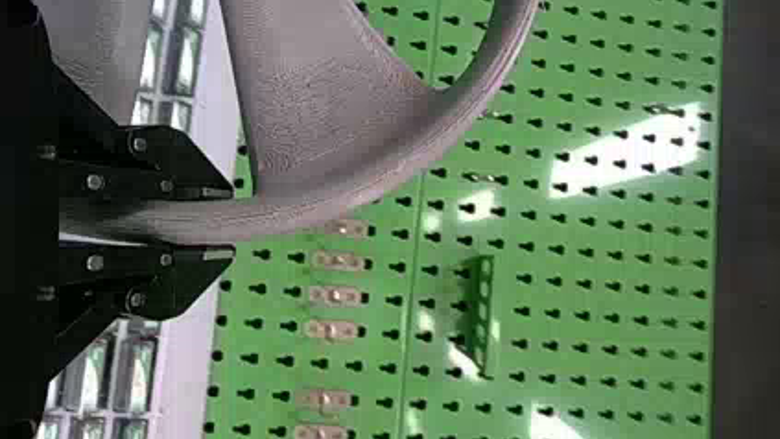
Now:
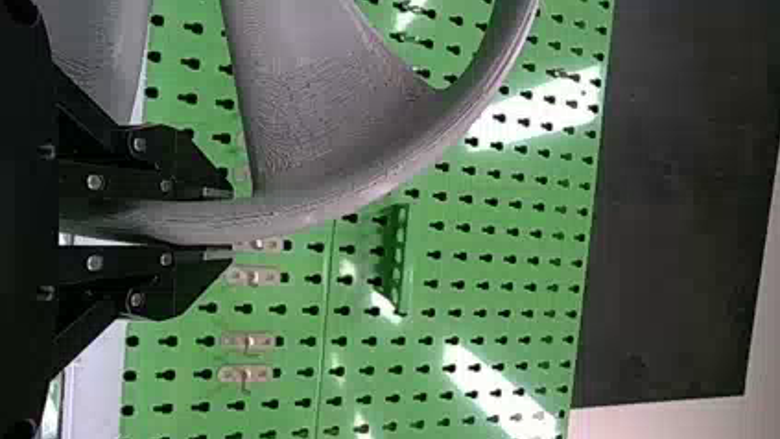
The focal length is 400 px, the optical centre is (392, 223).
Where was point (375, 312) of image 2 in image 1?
[457, 374]
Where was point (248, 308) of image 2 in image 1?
[324, 364]
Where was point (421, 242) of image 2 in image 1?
[507, 297]
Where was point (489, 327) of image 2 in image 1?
[591, 397]
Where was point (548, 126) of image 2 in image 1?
[650, 167]
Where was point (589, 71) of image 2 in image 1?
[696, 104]
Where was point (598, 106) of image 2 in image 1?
[710, 142]
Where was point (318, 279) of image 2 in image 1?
[395, 335]
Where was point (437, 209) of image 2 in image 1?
[525, 260]
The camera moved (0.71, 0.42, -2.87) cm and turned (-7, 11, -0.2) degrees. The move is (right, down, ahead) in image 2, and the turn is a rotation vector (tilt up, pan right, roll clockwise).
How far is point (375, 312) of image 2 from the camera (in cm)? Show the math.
In image 1: (457, 374)
Lens distortion: small
With the camera's turn undone = (457, 374) rotated by (7, -11, 0.2) degrees = (378, 319)
Shift in y = 319 - 312 = 7 px, too small to triangulate
Depth by eye: about 65.8 cm
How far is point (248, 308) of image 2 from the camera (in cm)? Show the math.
In image 1: (324, 364)
Lens distortion: small
With the camera's turn undone = (324, 364) rotated by (7, -11, 0.2) degrees = (245, 316)
Shift in y = 316 - 308 = 8 px, too small to triangulate
Depth by eye: about 60.9 cm
